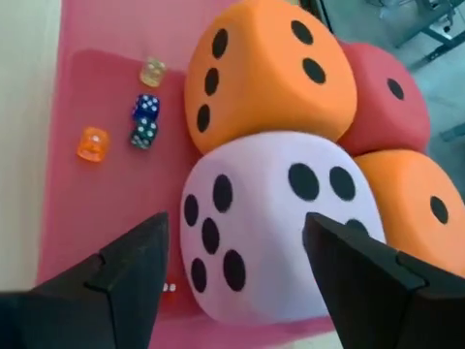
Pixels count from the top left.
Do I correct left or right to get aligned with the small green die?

left

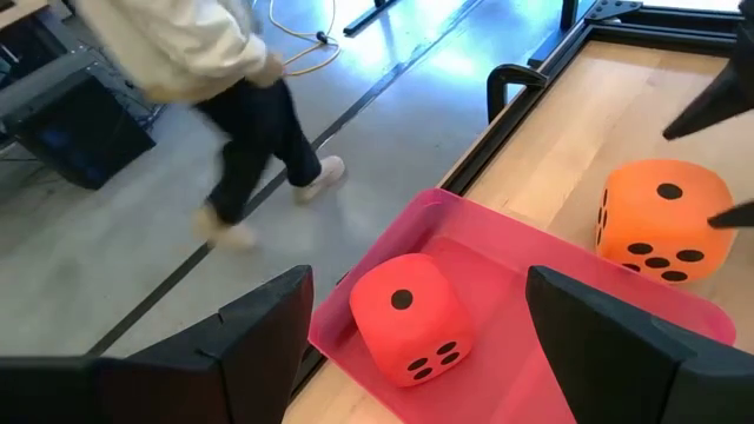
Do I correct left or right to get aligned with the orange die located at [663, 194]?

right

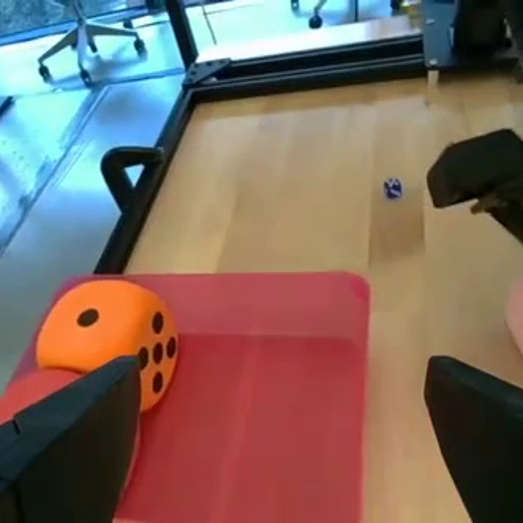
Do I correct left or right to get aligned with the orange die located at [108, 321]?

left

